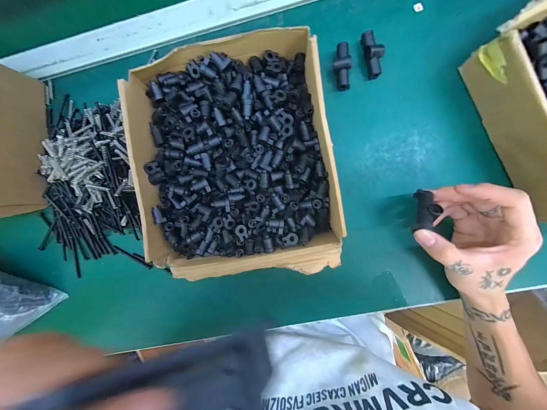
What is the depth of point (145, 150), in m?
0.229
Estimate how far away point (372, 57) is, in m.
0.263
